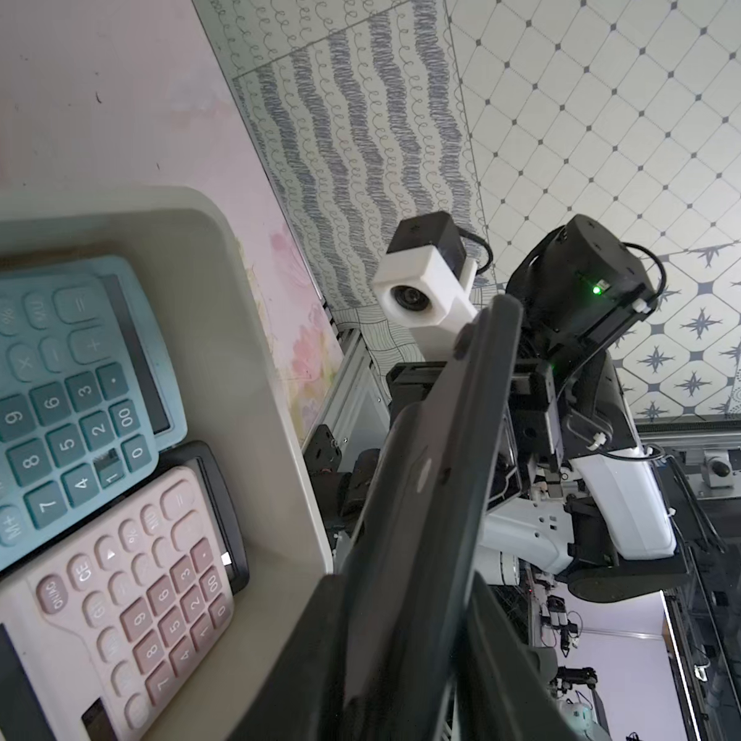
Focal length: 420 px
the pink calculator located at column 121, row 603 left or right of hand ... left
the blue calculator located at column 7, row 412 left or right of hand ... left
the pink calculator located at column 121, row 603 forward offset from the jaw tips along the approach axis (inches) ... 3.5
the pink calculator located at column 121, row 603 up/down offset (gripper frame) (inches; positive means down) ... 5.1
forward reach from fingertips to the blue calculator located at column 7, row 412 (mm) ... 100
